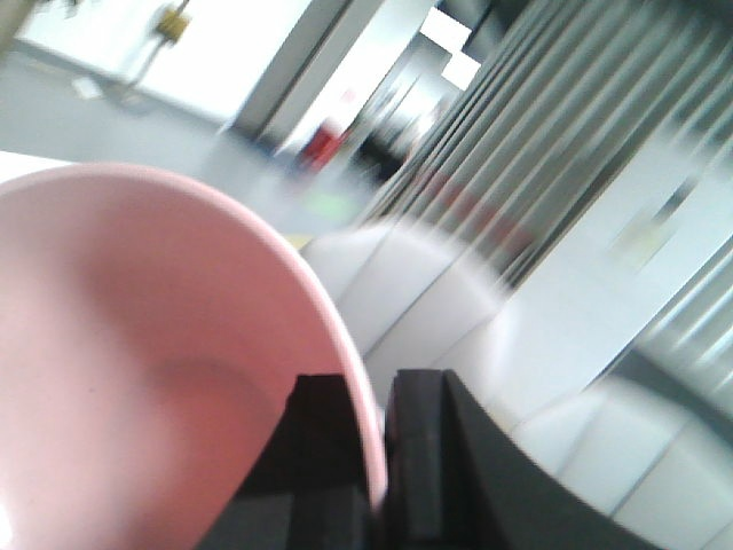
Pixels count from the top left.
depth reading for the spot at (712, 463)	953mm.
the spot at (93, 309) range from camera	161mm.
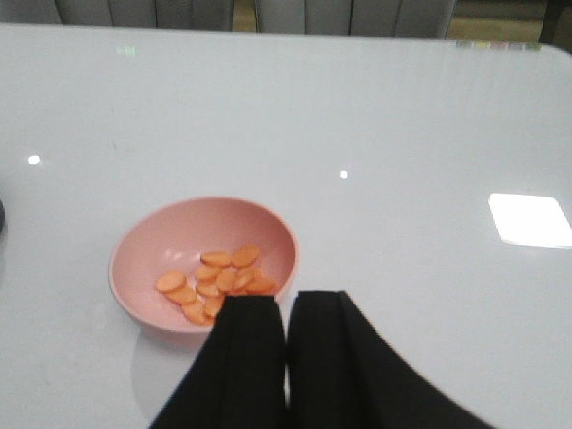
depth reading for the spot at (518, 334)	367mm.
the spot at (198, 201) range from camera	402mm.
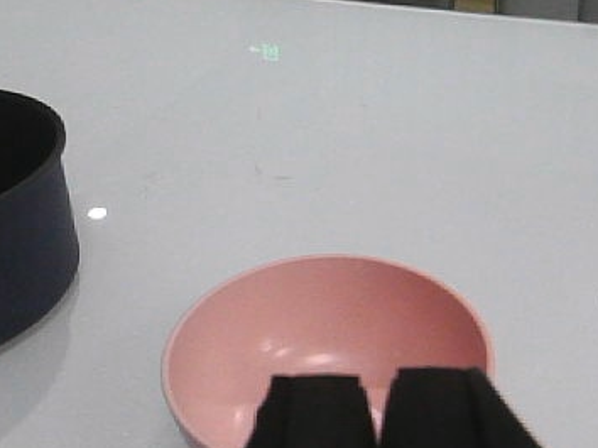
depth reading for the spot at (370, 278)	406mm.
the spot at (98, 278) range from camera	499mm.
